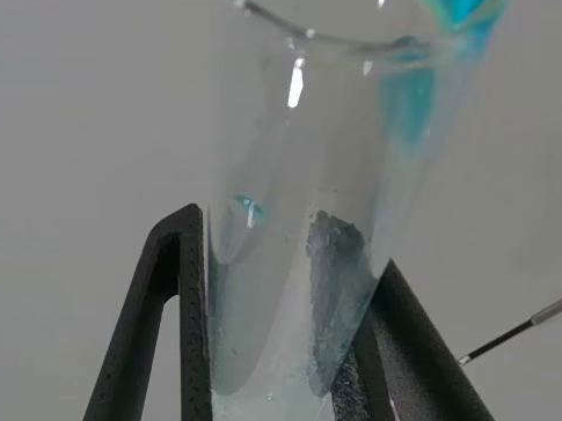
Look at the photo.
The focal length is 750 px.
**Work out how far point column 44, row 211 is from the camera's viewpoint. Report lengths in cm. A rough figure will do. Leave out the unit.**
42

**Roughly how far is point column 495, row 49 from point column 59, row 201 in the actual scene in cm? A rough figure will do. Leave out the unit.**
25

**If I drew a straight line from point column 43, row 378 to point column 418, row 222, how long would it be in cm? A rough figure will do. Leave out the unit.**
23

**what depth is point column 495, row 49 at
Report lengths in cm. A rough figure will do. Leave out the unit.**
39

**Measure how far point column 461, row 331 and point column 44, row 211 are from each other. Report lengths in cm. A rough figure will do. Leave out the unit.**
24

**How far back from the lens is point column 59, row 201 in cm? A rough figure will do. Leave out the unit.**
42

